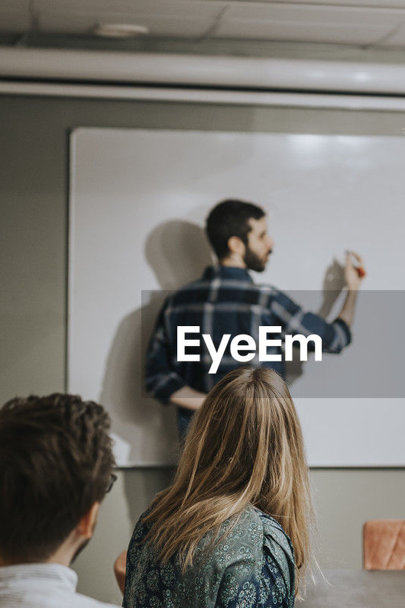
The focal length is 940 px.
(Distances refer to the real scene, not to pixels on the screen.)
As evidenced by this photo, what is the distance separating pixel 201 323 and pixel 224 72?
1.17 m

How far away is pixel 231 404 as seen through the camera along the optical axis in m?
2.01

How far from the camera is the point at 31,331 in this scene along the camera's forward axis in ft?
14.6

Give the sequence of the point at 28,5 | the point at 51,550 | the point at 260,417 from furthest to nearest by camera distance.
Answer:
the point at 28,5, the point at 260,417, the point at 51,550

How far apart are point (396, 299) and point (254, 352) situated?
2.55 ft

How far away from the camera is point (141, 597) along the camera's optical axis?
6.25 ft

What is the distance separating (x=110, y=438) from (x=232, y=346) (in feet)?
10.0

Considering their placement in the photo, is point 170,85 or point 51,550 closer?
point 51,550

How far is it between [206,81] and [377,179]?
960mm

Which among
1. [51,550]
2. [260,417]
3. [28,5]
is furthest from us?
[28,5]

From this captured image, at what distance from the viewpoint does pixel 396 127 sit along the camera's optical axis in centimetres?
470

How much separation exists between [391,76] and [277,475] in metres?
2.99

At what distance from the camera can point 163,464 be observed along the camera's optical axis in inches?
177

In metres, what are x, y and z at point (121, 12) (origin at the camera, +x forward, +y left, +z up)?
(4.11, 0.35, 1.25)

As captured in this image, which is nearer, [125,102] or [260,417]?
[260,417]

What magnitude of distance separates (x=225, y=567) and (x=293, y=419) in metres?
0.38

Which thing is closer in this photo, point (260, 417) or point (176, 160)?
point (260, 417)

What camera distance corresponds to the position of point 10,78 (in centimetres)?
449

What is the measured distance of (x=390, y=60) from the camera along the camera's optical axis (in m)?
4.69

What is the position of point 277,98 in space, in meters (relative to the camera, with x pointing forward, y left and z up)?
(4.54, -0.36, 0.98)

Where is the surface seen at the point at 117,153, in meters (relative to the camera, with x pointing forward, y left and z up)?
(4.49, 0.40, 0.70)

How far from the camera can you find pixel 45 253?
4.47 m

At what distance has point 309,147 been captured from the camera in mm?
4601
